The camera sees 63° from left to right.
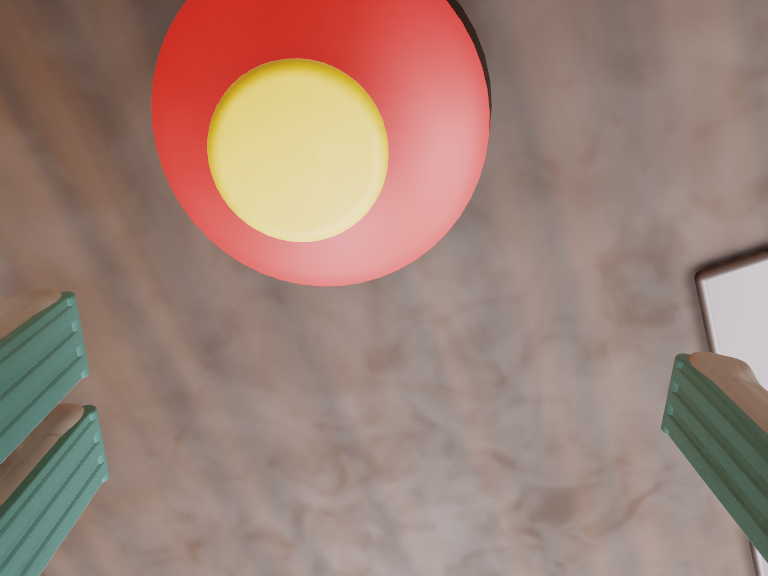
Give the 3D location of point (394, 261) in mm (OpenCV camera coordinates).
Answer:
(4, -9, 212)

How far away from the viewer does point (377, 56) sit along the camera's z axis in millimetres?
183

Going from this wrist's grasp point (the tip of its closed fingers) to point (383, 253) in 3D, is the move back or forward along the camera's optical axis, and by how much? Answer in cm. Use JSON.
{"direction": "forward", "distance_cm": 7.8}

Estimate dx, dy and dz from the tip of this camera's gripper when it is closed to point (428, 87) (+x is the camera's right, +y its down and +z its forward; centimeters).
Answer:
(1.4, -8.2, 5.7)

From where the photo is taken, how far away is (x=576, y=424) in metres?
0.33

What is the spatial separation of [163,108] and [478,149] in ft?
0.33

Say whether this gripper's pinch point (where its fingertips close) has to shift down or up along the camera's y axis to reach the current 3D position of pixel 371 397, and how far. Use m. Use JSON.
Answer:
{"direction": "down", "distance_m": 0.037}

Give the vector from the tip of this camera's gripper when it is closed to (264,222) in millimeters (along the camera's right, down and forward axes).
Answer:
(-29, -37, 22)

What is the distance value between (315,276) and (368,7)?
8.7cm

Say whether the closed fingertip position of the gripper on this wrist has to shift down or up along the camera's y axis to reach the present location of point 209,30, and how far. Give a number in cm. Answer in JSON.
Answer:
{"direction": "up", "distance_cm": 9.8}

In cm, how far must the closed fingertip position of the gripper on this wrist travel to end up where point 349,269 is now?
8.6

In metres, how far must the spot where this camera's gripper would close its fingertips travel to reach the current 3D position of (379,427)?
0.21

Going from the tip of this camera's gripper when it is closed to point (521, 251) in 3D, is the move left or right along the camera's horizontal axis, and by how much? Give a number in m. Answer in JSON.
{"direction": "right", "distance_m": 0.067}

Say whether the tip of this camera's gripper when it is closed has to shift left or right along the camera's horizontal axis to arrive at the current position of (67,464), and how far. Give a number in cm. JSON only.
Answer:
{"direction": "left", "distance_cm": 6.0}

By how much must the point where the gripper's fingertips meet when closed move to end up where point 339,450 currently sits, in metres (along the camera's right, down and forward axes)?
(-0.024, 0.068, 0.209)

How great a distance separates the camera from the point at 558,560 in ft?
1.20

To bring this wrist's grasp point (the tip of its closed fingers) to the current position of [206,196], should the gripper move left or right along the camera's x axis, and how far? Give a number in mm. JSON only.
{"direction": "left", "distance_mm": 57}

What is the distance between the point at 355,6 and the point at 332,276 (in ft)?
0.28

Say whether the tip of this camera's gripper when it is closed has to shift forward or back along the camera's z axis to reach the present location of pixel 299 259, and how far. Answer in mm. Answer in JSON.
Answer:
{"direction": "forward", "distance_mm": 79}

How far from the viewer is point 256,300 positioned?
0.31 metres
